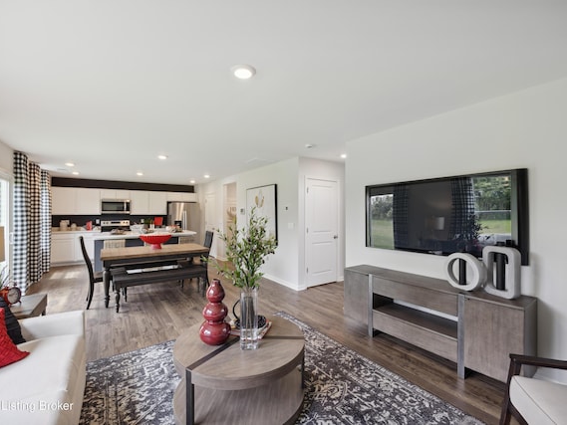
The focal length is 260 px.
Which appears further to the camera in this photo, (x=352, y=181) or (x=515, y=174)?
(x=352, y=181)

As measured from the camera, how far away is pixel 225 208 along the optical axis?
758 centimetres

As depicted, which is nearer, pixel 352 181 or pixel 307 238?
pixel 352 181

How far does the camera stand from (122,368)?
7.57ft

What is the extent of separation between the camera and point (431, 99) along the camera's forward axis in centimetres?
240

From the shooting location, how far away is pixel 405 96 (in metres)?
2.33

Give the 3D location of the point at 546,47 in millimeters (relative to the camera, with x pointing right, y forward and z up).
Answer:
(1641, 1677, 1033)

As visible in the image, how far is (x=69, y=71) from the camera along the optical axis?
6.08 feet

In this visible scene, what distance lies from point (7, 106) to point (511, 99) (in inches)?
180

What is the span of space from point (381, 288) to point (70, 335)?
279cm

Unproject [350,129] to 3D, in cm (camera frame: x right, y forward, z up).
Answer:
(81, 326, 101)

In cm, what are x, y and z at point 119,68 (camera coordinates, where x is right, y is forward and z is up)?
(-115, 183, 101)

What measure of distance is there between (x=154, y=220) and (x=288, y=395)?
769 cm

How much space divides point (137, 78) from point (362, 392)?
293 centimetres

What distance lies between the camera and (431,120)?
2.85m

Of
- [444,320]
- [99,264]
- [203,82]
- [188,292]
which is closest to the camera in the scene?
[203,82]

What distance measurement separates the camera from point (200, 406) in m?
1.74

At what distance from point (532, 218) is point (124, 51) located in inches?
128

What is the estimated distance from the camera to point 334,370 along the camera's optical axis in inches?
90.5

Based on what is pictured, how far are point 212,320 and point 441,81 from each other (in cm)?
248

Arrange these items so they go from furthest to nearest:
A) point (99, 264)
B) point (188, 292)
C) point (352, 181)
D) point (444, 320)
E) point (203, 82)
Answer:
1. point (99, 264)
2. point (188, 292)
3. point (352, 181)
4. point (444, 320)
5. point (203, 82)

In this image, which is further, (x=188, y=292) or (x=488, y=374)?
(x=188, y=292)

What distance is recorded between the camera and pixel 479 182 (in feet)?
8.03
